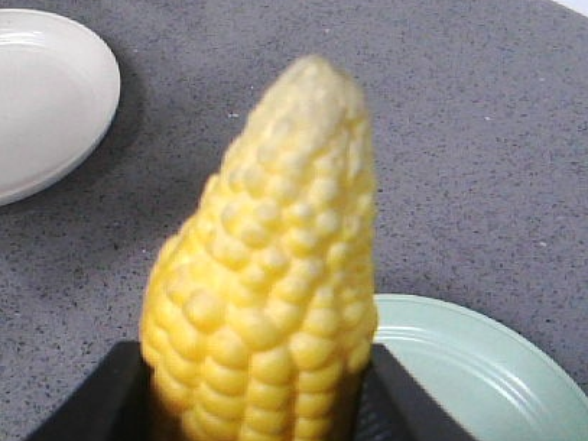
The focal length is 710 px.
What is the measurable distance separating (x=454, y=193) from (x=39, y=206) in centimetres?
27.8

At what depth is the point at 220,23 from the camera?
23.29 inches

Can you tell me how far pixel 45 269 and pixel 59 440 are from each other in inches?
15.15

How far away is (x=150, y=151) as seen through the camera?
0.505m

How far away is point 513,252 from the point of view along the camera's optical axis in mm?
455

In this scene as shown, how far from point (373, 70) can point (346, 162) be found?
471 mm

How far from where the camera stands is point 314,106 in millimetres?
98

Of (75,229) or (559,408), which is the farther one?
(75,229)

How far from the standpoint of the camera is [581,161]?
0.490 m

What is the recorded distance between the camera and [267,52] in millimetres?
568

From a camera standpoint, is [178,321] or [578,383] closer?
[178,321]

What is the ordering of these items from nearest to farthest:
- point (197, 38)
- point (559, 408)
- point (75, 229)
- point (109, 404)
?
point (109, 404) → point (559, 408) → point (75, 229) → point (197, 38)

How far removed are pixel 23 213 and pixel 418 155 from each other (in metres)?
0.272

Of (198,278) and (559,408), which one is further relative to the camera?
(559,408)

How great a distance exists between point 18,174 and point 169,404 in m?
0.421

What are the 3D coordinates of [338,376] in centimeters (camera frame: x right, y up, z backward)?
(0.6, -2.2, -10.2)

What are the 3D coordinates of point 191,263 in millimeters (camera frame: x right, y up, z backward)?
(-15, -6, -101)

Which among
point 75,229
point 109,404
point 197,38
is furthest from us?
point 197,38

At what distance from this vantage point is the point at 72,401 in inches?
3.64

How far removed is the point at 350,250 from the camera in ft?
0.329

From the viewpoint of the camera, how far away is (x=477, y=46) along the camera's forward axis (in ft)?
1.858

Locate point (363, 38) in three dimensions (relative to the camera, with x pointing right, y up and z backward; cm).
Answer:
(5.6, 14.7, -58.0)
